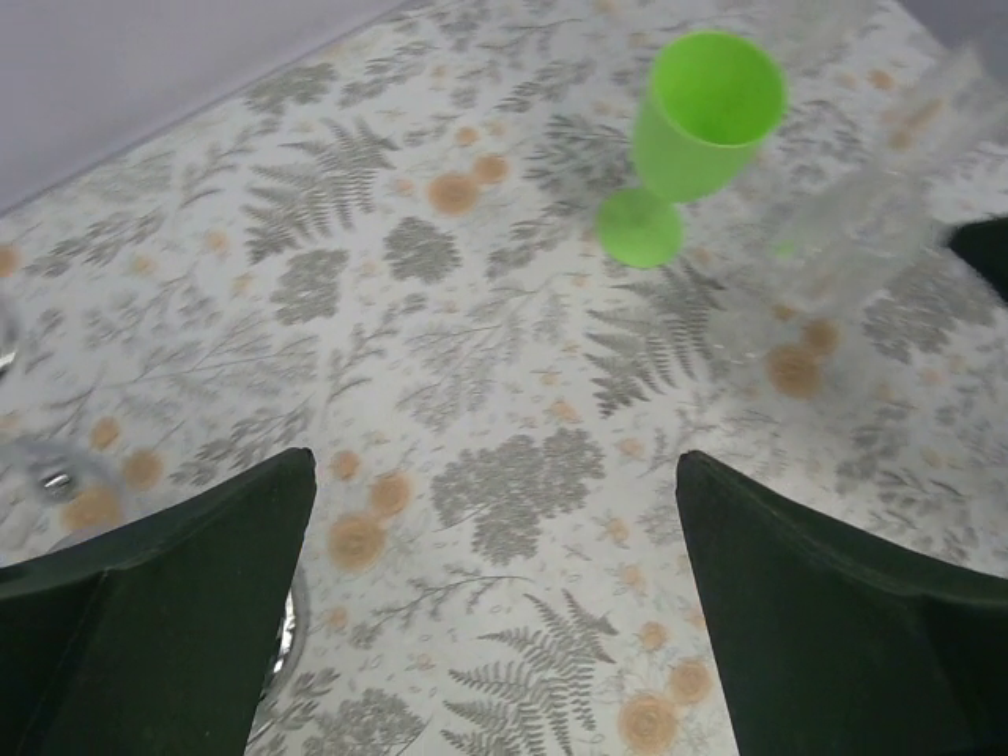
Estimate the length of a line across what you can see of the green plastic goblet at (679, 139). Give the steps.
Real span ≈ 18.2 cm
Opposite edges: (601, 242), (752, 44)
Apparent span = √((752 - 601)² + (242 - 44)²) = 249 px
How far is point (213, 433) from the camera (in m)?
0.444
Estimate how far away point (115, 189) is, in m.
0.487
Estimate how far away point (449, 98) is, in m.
0.537
